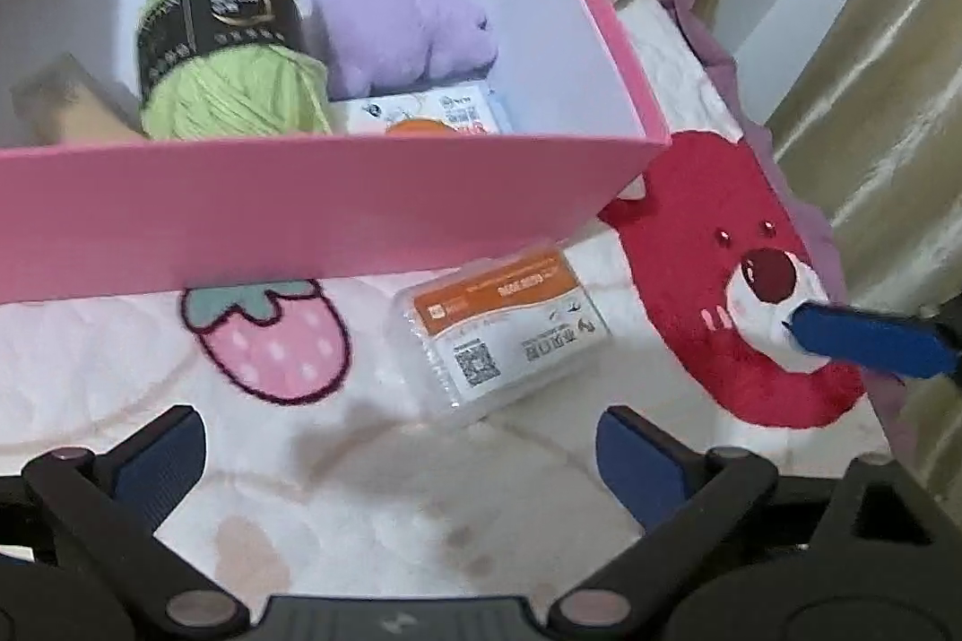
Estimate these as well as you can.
From the camera's spot, on which side of the tan block at (64, 108) should I tell someone to look for the purple plush toy, left or right?
Options: right | left
Answer: right
To shift the view from the purple plush toy toward the tan block at (64, 108), should the camera pan right or left?
Options: right | left
Answer: left
